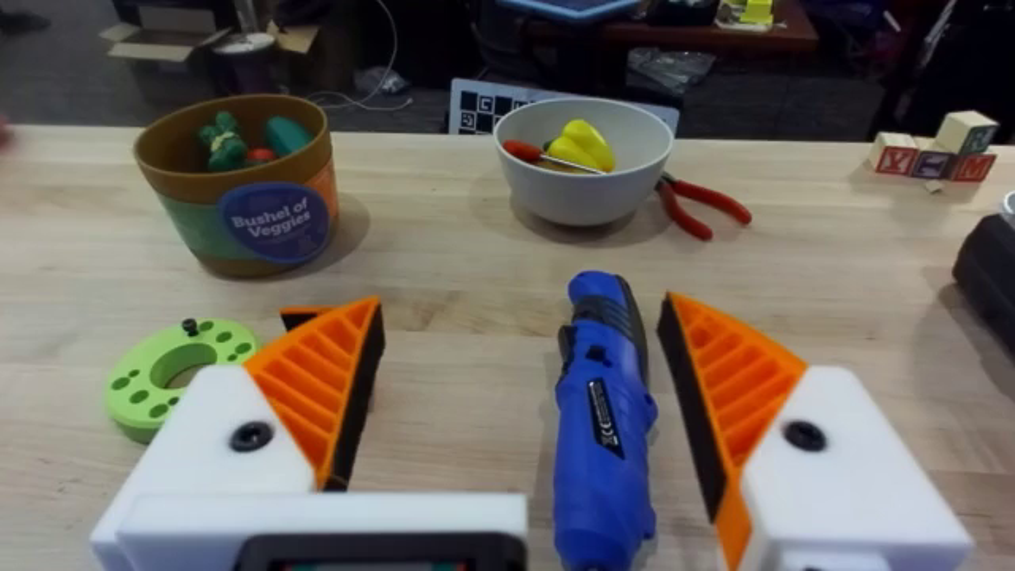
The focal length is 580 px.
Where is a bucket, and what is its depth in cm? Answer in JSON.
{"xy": [256, 214], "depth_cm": 41.0}
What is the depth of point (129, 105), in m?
3.07
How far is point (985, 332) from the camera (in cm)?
40.2
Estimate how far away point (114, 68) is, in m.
3.49
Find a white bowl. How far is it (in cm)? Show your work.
Location: (576, 199)
Opposite edges: (501, 161), (663, 161)
Apparent span = 663 - 501 = 162 px
Actual span: about 12.5 cm
Distance from the camera = focal length * actual span / apparent span = 580 * 12.5 / 162 = 44.8 cm
